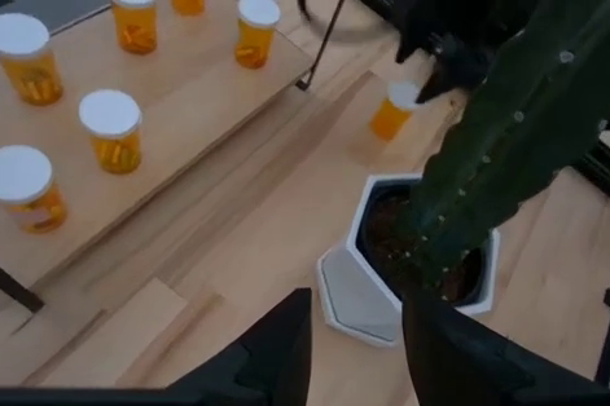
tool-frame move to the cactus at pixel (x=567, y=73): right 0.098 meters; up 0.061 meters; forward 0.102 meters
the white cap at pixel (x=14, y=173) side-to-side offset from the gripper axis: left 0.230 meters
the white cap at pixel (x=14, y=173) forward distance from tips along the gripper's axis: 0.194 meters
